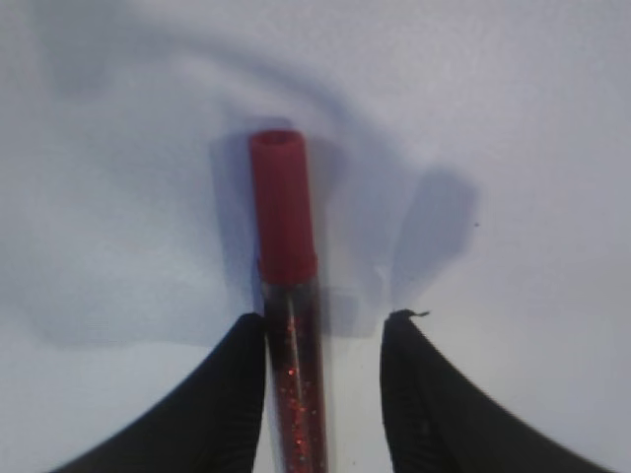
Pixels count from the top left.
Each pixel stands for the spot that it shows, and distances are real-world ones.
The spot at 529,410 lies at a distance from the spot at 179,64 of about 143mm.
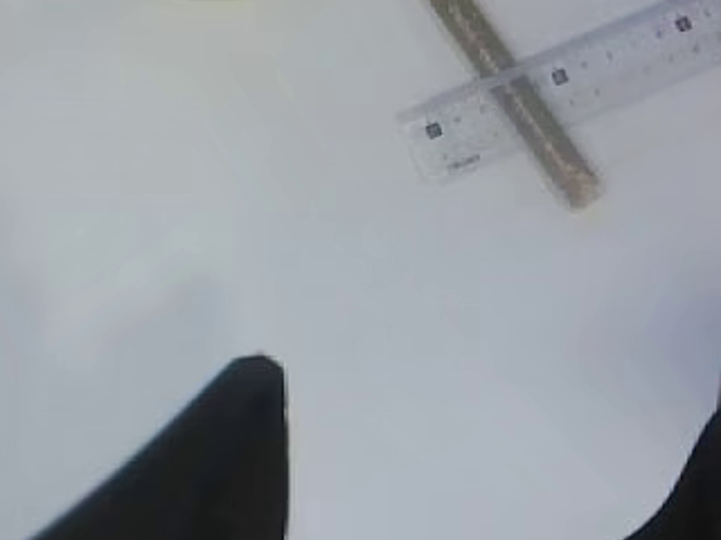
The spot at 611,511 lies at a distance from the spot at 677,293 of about 78mm.
